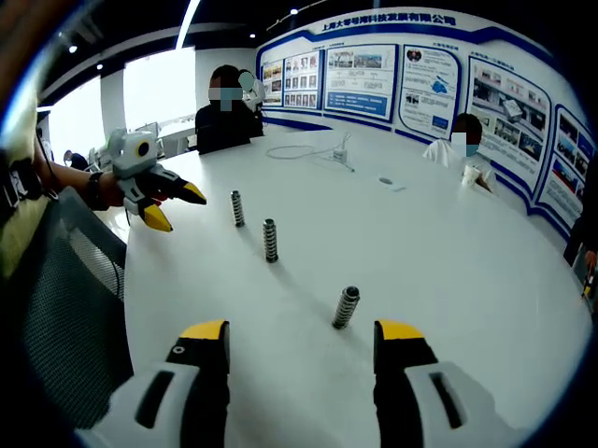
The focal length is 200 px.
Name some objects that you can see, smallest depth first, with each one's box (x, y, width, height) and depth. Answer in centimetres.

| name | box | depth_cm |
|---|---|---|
| metal spring bolt | [332, 286, 28, 43] | 14.3 |
| metal spring bolt | [263, 218, 15, 45] | 21.5 |
| metal spring bolt | [231, 190, 14, 38] | 29.6 |
| white power adapter | [333, 133, 17, 31] | 54.7 |
| blue white wall poster | [324, 45, 71, 75] | 187.7 |
| blue white wall poster | [283, 50, 37, 59] | 275.7 |
| blue white wall poster | [263, 60, 20, 46] | 307.4 |

